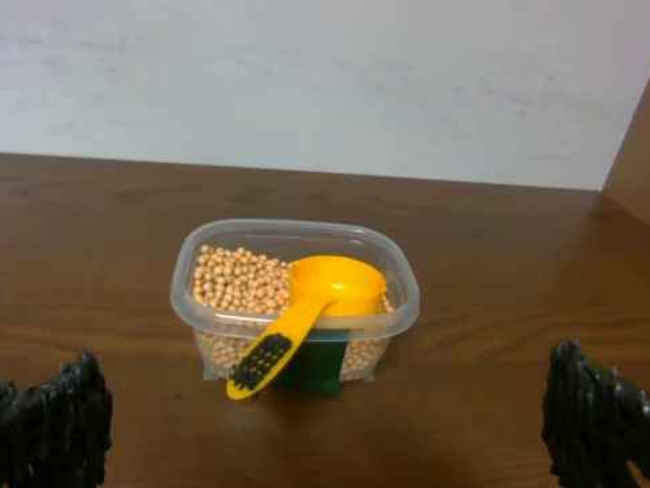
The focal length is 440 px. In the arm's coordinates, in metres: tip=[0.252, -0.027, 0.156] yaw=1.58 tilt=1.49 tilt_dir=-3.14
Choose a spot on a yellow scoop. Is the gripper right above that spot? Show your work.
Yellow scoop: pixel (309, 308)
Where the gripper would land: below the picture
Gap right in the picture ≈ 0.003 m
Gap up in the picture ≈ 0.139 m
Picture right, in the arm's axes = (cos(yaw), sin(yaw)) = (cos(1.58), sin(1.58)) = (-0.009, 1.000)
Picture up, in the arm's axes = (-sin(yaw), cos(yaw)) = (-1.000, -0.009)
Move = gap right · picture right + gap up · picture up = 0.003 · (-0.009, 1.000) + 0.139 · (-1.000, -0.009) = (-0.139, 0.002) m
New position = tip + move = (0.252, -0.027) + (-0.139, 0.002) = (0.113, -0.025) m
Distance to move = √((-0.139)² + 0.002²) = 0.139 m
Lined up (within 0.02 m)? 0.139 ≥ 0.02, so no
